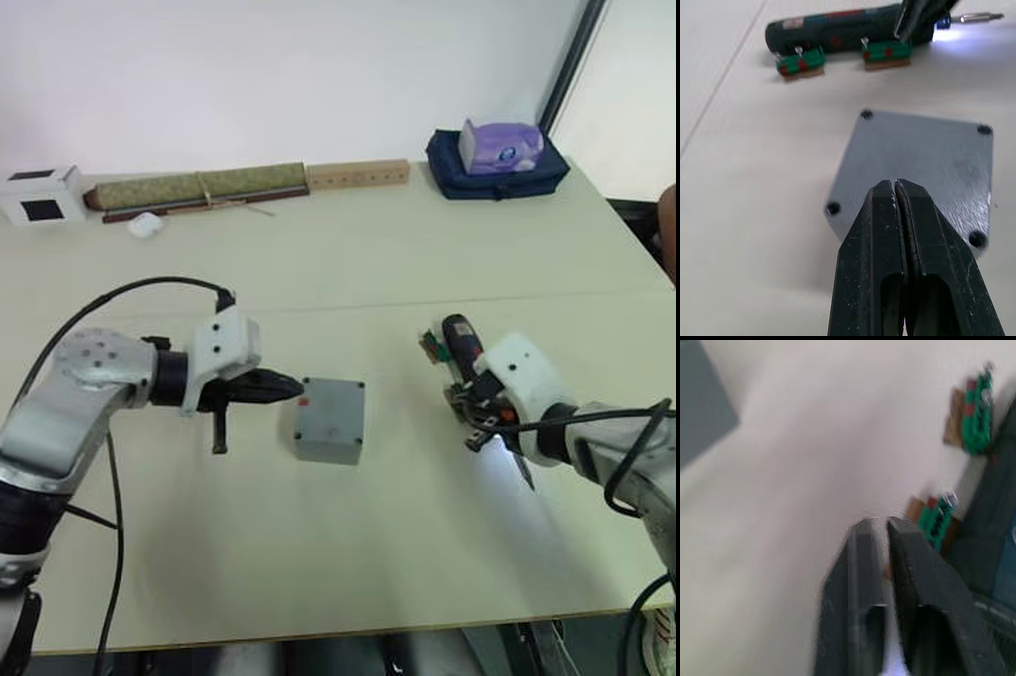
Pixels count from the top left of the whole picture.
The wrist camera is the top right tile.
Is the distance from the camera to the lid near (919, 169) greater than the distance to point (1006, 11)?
No.

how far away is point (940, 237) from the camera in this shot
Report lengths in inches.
2.5 in.

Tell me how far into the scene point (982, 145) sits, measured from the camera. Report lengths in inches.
5.2 in.

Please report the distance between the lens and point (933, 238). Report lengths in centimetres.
6.2 cm.

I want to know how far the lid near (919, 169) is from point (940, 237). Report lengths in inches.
2.7 in.

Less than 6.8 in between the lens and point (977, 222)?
Yes.

